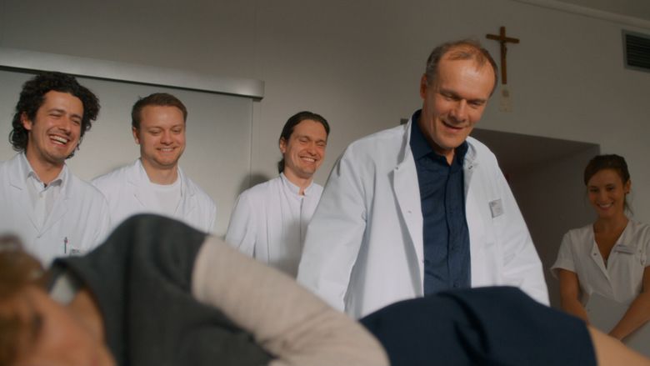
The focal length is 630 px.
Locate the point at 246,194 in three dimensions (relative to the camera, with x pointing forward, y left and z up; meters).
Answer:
(2.39, 0.30, -0.04)

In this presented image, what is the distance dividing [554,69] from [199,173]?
2.20 meters

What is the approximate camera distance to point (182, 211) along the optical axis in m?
2.34

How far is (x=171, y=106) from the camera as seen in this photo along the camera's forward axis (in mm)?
2283

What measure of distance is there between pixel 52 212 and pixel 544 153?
3.01 metres

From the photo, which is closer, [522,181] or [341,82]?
[341,82]

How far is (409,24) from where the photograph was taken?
11.1 ft

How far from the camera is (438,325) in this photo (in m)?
0.91

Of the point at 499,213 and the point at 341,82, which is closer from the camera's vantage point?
the point at 499,213

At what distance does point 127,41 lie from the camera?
284cm

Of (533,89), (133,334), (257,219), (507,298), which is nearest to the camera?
(133,334)

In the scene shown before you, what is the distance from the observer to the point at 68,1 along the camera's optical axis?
2771 millimetres

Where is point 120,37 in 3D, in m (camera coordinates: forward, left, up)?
(2.83, 0.93, 0.66)

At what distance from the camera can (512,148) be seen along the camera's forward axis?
12.7 feet

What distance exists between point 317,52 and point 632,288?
179 cm

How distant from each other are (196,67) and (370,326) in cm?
224

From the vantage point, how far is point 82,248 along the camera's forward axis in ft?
6.53

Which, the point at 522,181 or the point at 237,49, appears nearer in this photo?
the point at 237,49

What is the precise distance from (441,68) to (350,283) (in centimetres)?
62

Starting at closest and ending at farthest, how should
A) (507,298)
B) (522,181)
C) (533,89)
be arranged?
1. (507,298)
2. (533,89)
3. (522,181)

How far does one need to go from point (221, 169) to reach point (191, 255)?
210cm

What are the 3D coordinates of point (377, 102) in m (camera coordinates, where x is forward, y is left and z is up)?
(3.23, -0.27, 0.41)

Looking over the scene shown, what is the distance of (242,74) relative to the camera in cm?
301
